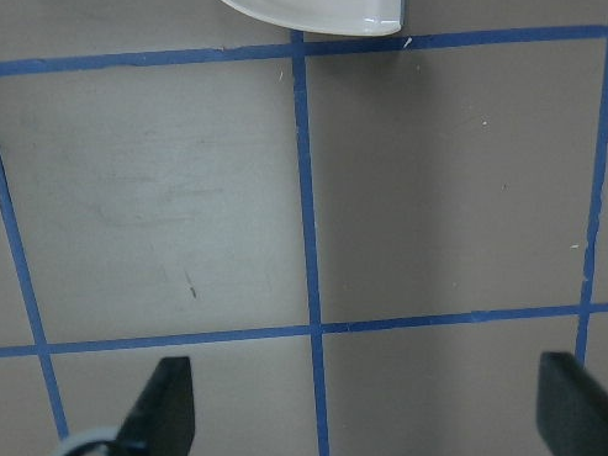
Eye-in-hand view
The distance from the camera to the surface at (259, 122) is 45 cm.
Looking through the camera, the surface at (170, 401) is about 12 cm away.
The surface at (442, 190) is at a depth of 47 cm.
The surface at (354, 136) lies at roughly 45 cm from the camera.
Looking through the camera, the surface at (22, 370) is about 52 cm away.
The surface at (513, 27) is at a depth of 43 cm.
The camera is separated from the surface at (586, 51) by 43 cm.
